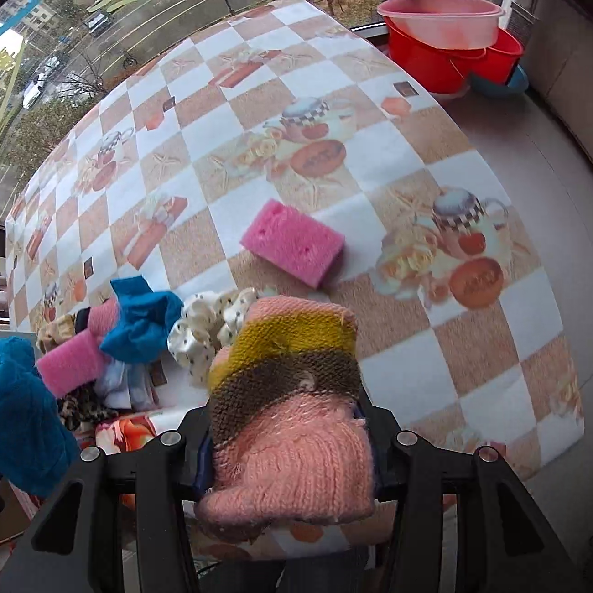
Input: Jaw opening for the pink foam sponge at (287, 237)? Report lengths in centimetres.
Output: around 4.6 centimetres
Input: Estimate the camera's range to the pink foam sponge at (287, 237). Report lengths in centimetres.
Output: around 20.9 centimetres
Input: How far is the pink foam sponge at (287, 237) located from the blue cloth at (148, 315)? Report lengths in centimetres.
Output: around 13.2 centimetres
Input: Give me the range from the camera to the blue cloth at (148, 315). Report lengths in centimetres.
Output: around 21.7 centimetres
